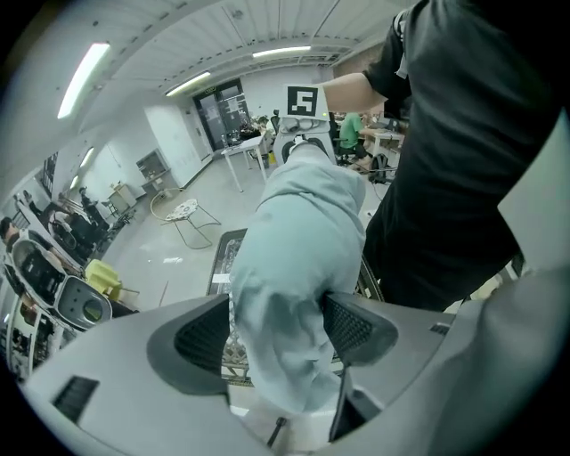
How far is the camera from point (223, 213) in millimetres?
1999

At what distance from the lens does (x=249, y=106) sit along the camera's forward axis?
3750mm

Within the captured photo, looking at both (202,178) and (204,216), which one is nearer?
(204,216)

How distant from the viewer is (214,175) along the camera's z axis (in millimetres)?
3380

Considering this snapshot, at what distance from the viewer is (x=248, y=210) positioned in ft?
6.361

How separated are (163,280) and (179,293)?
39.7cm

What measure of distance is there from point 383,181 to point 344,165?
78.0 centimetres

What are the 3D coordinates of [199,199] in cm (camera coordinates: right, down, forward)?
(-172.2, -58.7, 249.8)

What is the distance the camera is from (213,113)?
3774 millimetres

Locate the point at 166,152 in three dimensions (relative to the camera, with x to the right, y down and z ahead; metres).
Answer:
(-2.880, -1.893, 2.475)

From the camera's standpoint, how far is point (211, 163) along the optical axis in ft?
14.537

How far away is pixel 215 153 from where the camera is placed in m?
4.723

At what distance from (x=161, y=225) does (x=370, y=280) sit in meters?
3.201

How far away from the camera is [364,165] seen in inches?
77.21

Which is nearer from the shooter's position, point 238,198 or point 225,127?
point 238,198

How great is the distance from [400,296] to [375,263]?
0.473 ft

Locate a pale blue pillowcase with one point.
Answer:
(303,241)

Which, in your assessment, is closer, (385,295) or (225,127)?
(385,295)
